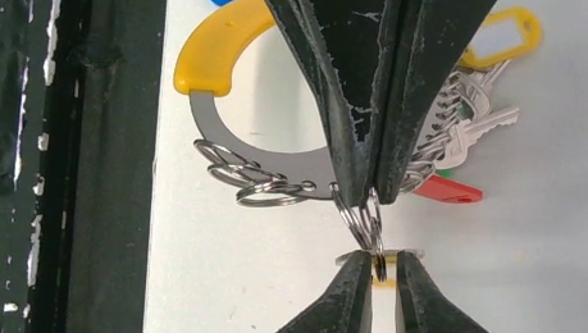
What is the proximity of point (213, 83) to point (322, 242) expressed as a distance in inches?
3.65

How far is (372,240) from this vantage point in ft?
0.49

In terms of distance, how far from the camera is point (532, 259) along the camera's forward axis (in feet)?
0.79

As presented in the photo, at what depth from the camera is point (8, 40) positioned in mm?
244

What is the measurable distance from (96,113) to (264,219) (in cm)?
8.7

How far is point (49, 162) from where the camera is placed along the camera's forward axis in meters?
0.24

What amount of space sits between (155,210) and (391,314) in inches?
4.25

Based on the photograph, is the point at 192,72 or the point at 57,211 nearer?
the point at 192,72

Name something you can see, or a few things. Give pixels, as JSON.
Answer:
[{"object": "keyring", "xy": [214, 45]}]

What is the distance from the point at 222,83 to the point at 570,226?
6.83 inches

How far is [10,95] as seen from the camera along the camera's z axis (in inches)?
9.49

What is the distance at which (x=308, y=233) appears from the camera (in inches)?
9.37

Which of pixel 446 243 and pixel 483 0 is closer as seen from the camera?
pixel 483 0

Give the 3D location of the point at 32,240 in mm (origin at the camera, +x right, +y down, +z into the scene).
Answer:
(-100, 29, 233)

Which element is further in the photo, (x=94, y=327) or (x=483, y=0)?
(x=94, y=327)

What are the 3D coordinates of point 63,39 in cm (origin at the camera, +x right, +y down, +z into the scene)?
(-9.3, -5.2, 24.9)

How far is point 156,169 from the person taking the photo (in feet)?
0.79

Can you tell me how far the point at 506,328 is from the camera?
0.770 ft
